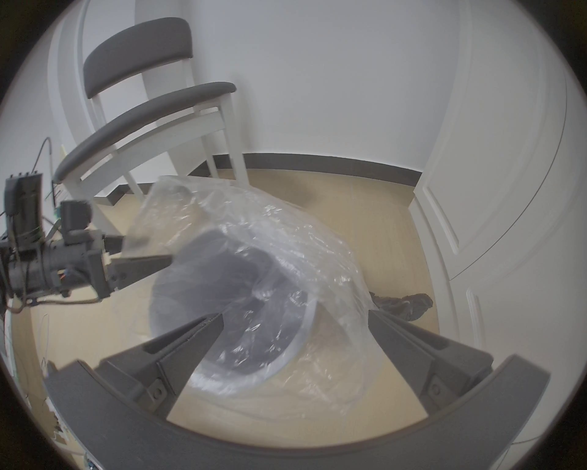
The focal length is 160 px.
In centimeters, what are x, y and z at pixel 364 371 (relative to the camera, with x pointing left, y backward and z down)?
(-16.1, -27.2, 30.8)

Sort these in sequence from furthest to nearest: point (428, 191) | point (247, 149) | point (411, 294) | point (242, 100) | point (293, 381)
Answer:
point (247, 149)
point (242, 100)
point (428, 191)
point (411, 294)
point (293, 381)

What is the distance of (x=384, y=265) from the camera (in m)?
0.446

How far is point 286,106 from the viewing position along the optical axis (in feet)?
1.910

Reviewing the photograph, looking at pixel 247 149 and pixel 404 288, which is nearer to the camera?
pixel 404 288

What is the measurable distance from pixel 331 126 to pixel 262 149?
0.368 m

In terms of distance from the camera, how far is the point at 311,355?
0.306 m

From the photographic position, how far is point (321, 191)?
689 millimetres

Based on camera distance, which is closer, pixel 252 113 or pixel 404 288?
pixel 404 288

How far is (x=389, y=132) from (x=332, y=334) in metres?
0.805

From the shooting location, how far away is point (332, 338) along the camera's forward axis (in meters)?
0.328

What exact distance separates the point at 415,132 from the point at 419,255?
0.545 metres

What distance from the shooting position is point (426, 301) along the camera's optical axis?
21.7 centimetres

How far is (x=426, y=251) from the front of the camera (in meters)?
0.445

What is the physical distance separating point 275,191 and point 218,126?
1.459 ft

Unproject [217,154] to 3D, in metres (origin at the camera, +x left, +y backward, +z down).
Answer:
(0.449, -0.814, -0.477)

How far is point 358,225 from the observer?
0.554 metres

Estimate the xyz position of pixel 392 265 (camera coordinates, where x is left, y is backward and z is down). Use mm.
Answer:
(-308, -442, 95)

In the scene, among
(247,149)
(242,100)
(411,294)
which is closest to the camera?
(411,294)

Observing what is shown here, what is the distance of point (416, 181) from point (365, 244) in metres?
0.558

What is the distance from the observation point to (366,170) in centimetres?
73.3

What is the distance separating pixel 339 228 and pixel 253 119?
2.124 feet

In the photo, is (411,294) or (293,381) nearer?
(293,381)
